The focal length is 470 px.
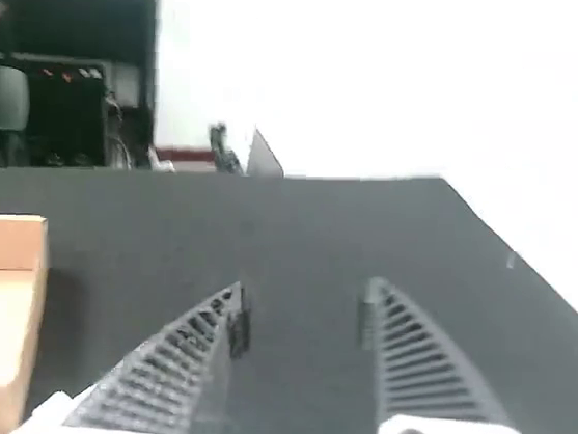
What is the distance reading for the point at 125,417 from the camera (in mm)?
83

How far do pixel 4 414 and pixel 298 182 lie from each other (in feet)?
1.170

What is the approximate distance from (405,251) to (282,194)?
0.465ft

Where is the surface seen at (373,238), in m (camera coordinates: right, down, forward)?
(0.085, 0.022, 0.481)

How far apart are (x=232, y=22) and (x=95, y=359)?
51.33 inches

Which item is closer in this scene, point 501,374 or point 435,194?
point 501,374

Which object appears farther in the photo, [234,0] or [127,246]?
[234,0]

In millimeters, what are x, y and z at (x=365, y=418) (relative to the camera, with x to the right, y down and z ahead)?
(52, 136, 320)

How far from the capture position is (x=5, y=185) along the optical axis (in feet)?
1.449

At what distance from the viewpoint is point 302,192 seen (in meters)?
0.523

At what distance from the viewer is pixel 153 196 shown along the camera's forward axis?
0.469 m

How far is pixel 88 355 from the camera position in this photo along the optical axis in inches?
12.53

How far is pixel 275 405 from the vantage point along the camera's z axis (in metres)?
0.315

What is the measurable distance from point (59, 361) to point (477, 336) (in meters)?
0.323

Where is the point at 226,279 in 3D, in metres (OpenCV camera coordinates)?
(-0.052, 0.053, 0.397)

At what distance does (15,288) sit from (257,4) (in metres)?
1.123

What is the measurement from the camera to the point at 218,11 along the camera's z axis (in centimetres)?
148.9

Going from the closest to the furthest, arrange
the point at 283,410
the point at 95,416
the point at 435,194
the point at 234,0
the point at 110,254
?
1. the point at 95,416
2. the point at 283,410
3. the point at 110,254
4. the point at 435,194
5. the point at 234,0

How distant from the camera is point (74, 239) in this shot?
403 millimetres

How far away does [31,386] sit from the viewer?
11.58 inches

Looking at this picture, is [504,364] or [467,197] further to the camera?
[467,197]

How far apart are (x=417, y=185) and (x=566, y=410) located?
0.295m

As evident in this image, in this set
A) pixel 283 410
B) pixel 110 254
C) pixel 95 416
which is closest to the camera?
pixel 95 416
